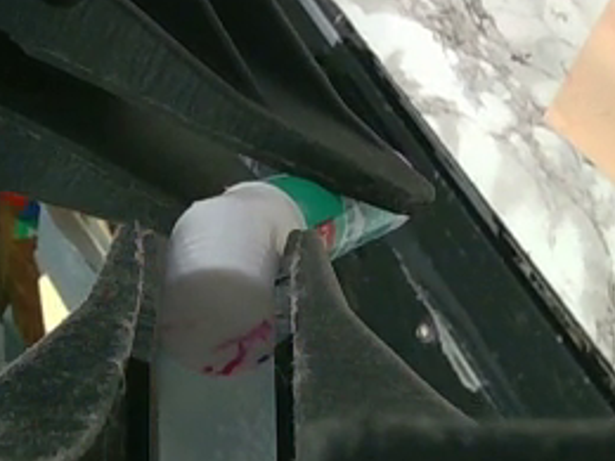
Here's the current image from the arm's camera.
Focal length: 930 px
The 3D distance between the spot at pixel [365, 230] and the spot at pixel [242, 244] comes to 52 millimetres.
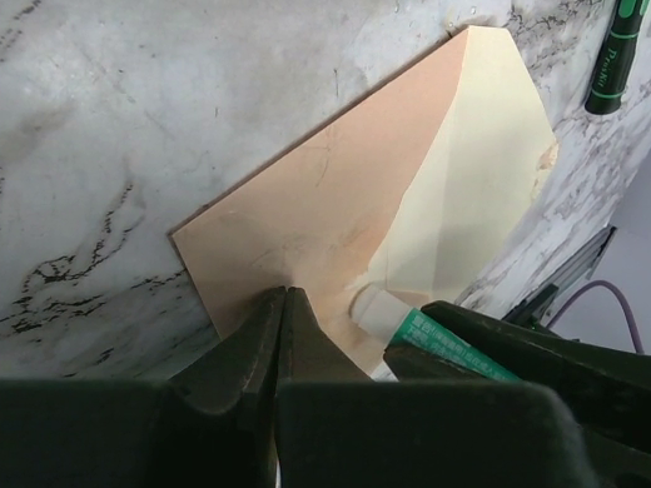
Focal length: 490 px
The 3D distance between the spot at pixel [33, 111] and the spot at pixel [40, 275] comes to 31 millimetres.
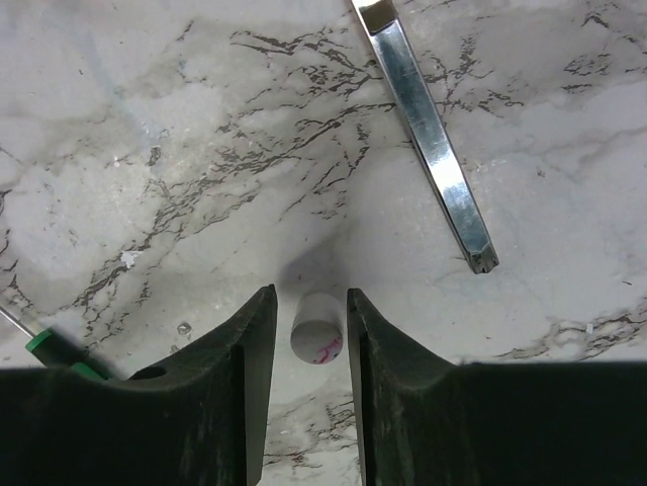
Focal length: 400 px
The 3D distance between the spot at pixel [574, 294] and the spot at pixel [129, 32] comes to 190 millimetres.
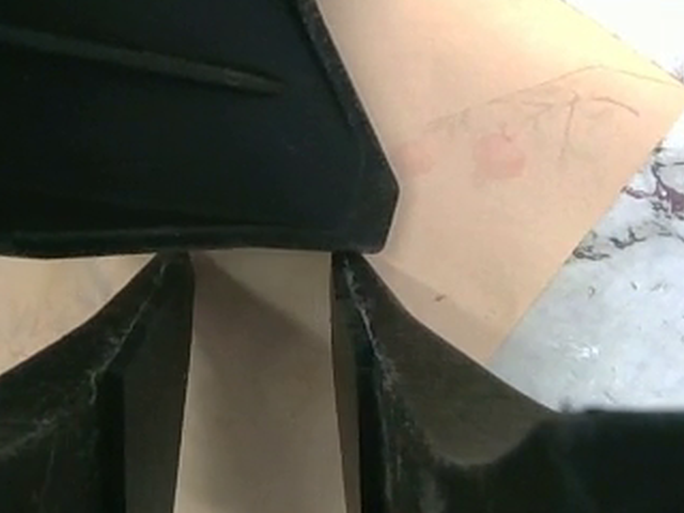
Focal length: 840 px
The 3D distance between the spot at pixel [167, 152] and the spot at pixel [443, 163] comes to 56 millimetres.
